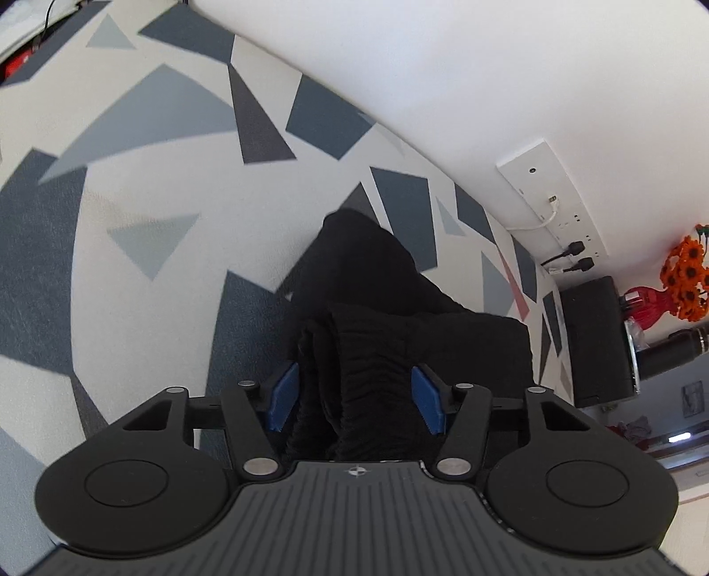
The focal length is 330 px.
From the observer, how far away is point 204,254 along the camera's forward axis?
0.634 ft

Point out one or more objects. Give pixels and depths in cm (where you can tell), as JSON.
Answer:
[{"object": "red vase", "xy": [652, 306]}, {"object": "socket strip", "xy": [545, 208], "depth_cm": 50.1}]

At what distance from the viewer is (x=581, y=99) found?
307mm

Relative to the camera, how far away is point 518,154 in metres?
0.413

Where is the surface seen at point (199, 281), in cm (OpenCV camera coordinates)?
(-9.6, -0.6, 18.6)

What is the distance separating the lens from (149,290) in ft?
0.536

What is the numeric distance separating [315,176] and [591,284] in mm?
696

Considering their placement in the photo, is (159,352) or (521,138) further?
(521,138)

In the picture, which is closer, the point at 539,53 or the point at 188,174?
the point at 188,174

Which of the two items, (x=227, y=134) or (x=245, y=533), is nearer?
(x=245, y=533)

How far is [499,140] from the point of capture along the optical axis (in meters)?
0.397

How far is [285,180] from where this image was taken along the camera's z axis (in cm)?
25.5

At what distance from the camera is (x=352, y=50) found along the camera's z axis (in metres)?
0.303

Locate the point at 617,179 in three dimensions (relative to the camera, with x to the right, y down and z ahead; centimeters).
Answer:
(45.1, -19.2, 41.0)

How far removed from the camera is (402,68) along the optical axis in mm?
321

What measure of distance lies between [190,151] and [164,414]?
19.7cm

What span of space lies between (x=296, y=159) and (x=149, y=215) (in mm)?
141

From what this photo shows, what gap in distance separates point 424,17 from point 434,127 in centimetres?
16.0
